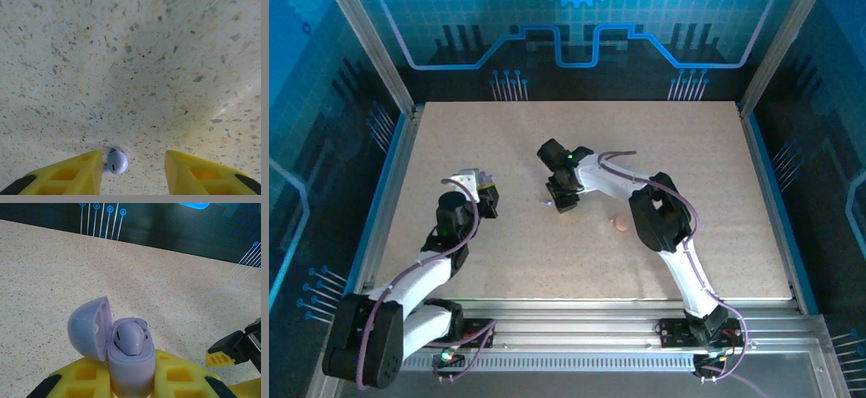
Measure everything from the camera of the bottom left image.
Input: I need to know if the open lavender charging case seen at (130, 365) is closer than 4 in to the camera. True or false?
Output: True.
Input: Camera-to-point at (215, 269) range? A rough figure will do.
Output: Roughly 21 in.
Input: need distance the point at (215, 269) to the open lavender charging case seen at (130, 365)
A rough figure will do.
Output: Roughly 23 in.
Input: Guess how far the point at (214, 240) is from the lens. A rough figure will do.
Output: Roughly 22 in.
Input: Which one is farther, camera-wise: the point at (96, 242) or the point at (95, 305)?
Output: The point at (96, 242).
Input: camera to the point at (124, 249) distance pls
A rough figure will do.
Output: Roughly 19 in.
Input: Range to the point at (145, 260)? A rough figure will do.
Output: Roughly 18 in.
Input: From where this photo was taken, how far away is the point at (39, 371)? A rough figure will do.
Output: Roughly 8 in.
